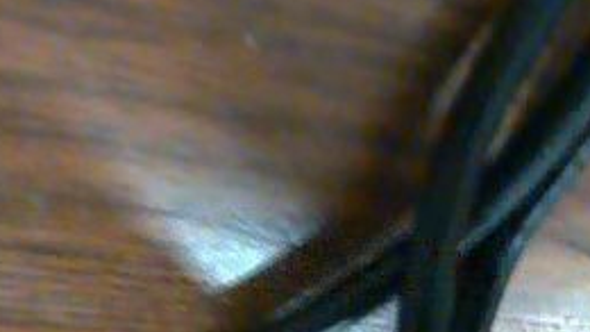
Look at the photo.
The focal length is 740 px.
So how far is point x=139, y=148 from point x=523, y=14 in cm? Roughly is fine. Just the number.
4
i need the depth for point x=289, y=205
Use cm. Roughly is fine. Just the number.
8
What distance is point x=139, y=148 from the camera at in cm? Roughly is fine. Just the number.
8
